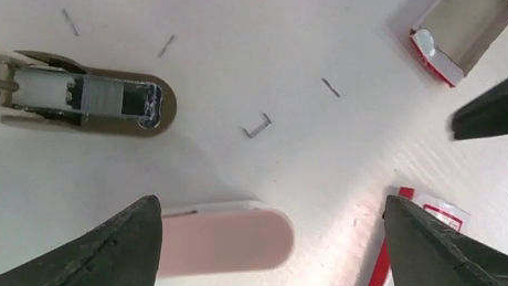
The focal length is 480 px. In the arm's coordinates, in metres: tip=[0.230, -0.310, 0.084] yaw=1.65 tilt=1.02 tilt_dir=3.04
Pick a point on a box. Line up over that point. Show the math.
Box: at (473, 10)
Spot straight below the gripper: (229, 206)
Gap right in the image ~ 0.135 m
Gap up in the image ~ 0.110 m
Image right, in the arm's axes = (cos(yaw), sin(yaw)) = (cos(1.65), sin(1.65)) = (-0.079, 0.997)
Image up, in the arm's axes = (-sin(yaw), cos(yaw)) = (-0.997, -0.079)
Move = gap right * image right + gap up * image up = 0.135 * (-0.079, 0.997) + 0.110 * (-0.997, -0.079) = (-0.120, 0.126) m
New position = tip + move = (0.230, -0.310) + (-0.120, 0.126) = (0.110, -0.184) m
Distance to move = sqrt((-0.120)**2 + 0.126**2) = 0.174 m
Already lined up (within 0.02 m)? 0.174 >= 0.02, so no
